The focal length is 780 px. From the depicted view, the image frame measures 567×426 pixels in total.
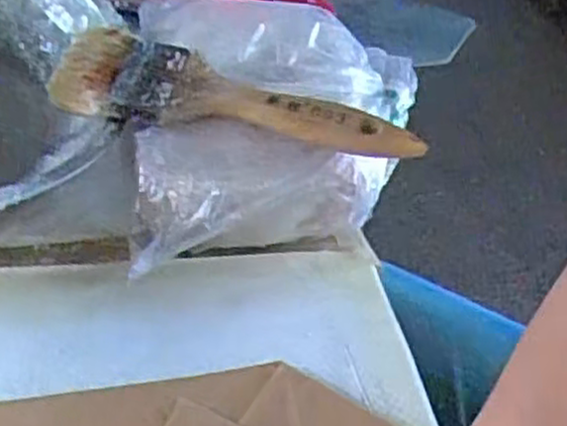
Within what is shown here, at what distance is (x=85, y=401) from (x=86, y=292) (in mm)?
59

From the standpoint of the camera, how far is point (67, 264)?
14.88 inches

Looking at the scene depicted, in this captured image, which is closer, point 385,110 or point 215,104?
point 215,104

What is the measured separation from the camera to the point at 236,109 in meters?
0.367

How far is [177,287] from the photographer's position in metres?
0.371

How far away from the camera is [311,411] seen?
0.326 meters

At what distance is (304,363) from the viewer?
34.9cm

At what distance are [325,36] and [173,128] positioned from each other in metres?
0.103

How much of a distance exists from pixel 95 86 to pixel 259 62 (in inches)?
3.40

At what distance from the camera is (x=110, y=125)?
14.60 inches

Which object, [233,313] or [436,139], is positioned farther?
[436,139]

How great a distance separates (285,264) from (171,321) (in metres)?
0.069

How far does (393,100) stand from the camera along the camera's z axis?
0.420 metres

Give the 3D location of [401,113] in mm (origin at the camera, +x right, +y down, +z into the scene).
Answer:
(64, -54, 426)

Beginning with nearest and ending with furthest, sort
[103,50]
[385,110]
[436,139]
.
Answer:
[103,50]
[385,110]
[436,139]

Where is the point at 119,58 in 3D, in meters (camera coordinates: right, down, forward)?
(-0.080, -0.075, 0.375)

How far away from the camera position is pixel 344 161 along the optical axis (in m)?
0.377

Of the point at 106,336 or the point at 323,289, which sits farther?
the point at 323,289

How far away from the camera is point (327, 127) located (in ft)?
1.187

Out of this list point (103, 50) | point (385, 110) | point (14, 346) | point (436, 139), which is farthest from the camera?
point (436, 139)

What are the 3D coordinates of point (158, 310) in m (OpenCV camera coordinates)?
(-0.058, 0.045, 0.359)

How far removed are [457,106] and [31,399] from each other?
291 millimetres

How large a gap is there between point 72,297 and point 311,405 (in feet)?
0.405
